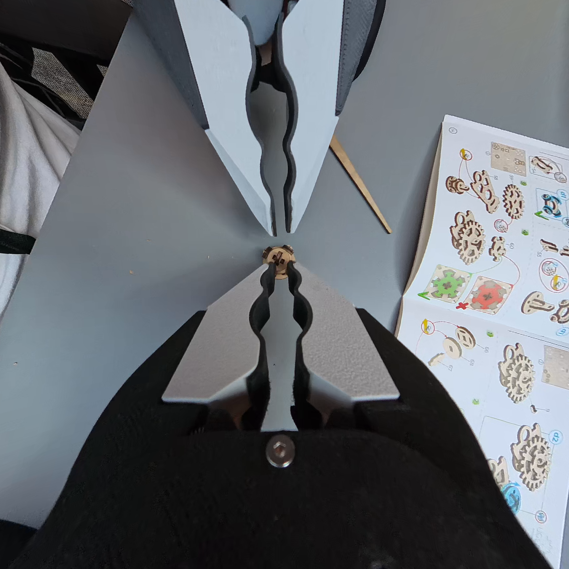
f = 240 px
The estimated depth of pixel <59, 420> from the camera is 6 inches.
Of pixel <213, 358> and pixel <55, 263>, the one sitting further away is pixel <55, 263>.
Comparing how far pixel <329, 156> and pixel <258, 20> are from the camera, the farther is pixel <329, 156>.
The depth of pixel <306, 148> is 5 inches.
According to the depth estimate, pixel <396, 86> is 8 inches from the camera.
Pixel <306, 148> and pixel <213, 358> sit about 4 inches from each other.
